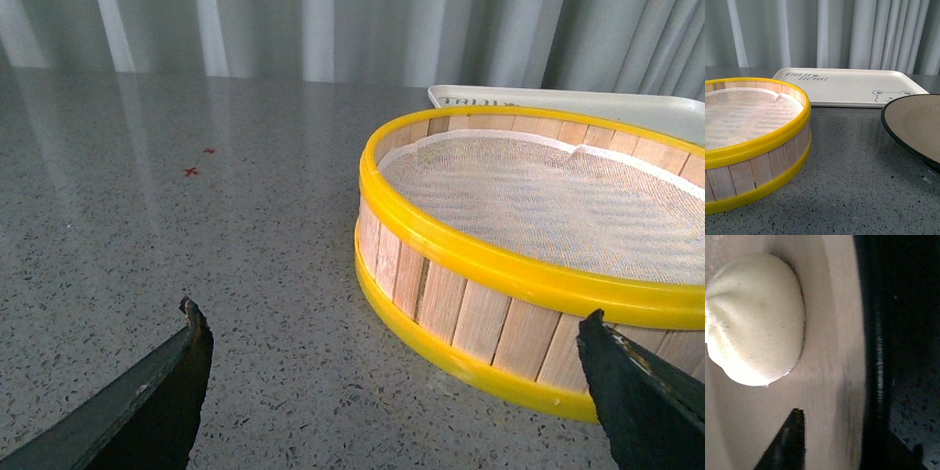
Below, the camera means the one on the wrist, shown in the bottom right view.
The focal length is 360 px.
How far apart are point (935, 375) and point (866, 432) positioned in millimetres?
67

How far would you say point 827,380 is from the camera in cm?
14.1

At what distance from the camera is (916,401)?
0.448ft

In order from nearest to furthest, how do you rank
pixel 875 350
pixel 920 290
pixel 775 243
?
pixel 875 350 → pixel 920 290 → pixel 775 243

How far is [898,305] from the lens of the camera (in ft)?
0.455

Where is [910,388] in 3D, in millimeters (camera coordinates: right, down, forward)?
(32, 13, 138)

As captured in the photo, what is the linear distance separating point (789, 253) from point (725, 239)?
0.074 metres

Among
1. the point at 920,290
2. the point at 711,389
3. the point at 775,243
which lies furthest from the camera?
the point at 711,389

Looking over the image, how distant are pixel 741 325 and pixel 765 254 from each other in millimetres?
36

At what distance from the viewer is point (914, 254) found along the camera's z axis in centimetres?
13.0

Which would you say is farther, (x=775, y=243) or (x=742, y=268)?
(x=775, y=243)

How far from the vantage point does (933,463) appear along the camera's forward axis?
0.436ft

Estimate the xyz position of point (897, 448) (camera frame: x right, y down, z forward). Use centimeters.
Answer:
(1.6, 2.1, 8.2)

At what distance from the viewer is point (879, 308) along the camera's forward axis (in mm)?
66

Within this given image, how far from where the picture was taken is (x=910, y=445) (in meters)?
0.142

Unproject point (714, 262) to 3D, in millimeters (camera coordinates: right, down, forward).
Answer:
(-70, -58, 227)

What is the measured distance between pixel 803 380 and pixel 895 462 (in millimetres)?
86

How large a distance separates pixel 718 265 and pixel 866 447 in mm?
189

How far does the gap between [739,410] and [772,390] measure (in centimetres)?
4.2

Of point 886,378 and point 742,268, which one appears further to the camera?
point 742,268

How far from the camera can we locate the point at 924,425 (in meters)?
0.135

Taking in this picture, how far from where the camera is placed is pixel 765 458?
7.6 centimetres
